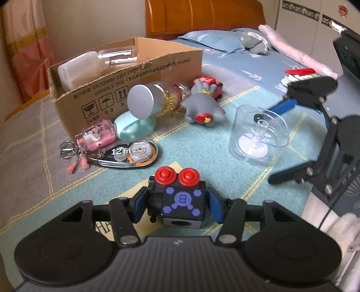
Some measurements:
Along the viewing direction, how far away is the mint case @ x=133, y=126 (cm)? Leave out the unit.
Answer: 20.3
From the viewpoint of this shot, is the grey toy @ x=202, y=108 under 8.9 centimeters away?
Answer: Nope.
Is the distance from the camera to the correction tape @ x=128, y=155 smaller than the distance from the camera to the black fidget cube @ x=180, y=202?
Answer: Nope.
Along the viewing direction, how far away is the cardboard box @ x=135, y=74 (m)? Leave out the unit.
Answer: 0.201
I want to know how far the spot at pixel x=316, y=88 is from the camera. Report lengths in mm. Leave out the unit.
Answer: 149
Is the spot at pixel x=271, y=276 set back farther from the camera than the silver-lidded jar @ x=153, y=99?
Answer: Nope.
